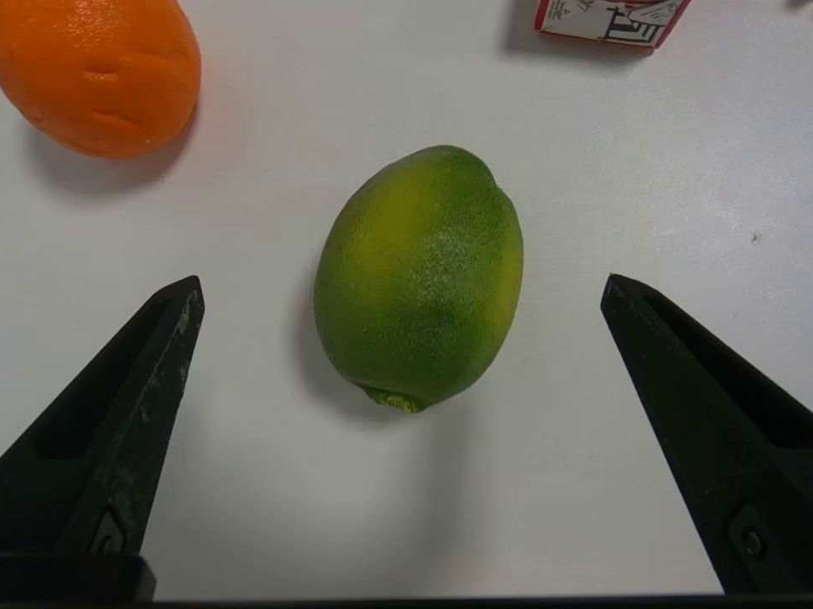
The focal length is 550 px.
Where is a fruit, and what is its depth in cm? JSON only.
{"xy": [417, 284], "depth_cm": 15.4}
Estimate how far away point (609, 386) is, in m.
0.200
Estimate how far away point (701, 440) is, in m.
0.087
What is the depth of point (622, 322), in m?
0.113
